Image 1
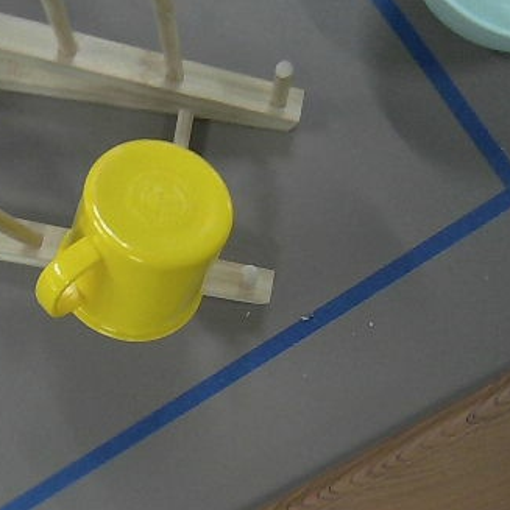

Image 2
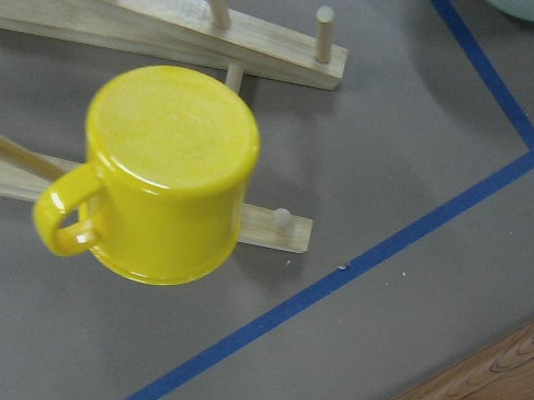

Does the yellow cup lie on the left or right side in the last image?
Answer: left
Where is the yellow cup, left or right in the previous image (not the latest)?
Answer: left
